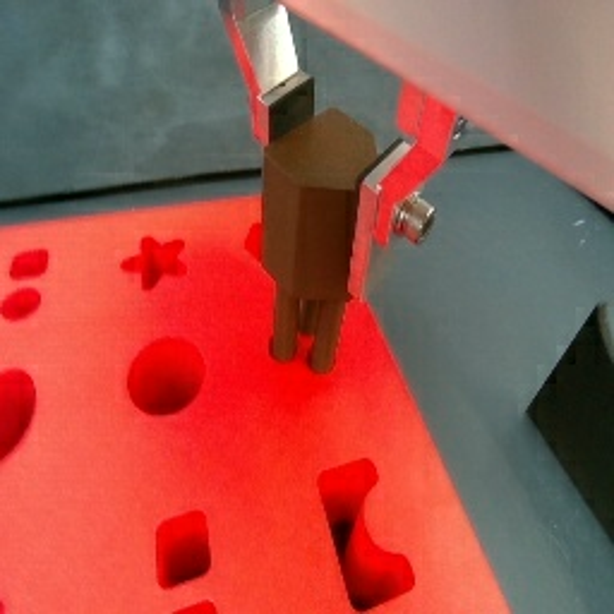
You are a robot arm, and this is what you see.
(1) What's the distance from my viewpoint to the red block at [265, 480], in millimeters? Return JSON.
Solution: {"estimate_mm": 156}
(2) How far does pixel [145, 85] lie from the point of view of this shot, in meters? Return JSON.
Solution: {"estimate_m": 0.338}
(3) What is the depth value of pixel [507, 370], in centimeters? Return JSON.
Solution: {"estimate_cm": 27.1}
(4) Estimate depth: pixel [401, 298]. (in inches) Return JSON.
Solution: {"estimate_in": 11.9}
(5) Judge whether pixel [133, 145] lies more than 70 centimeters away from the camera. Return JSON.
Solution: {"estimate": false}
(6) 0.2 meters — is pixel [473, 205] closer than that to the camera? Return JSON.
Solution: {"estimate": false}
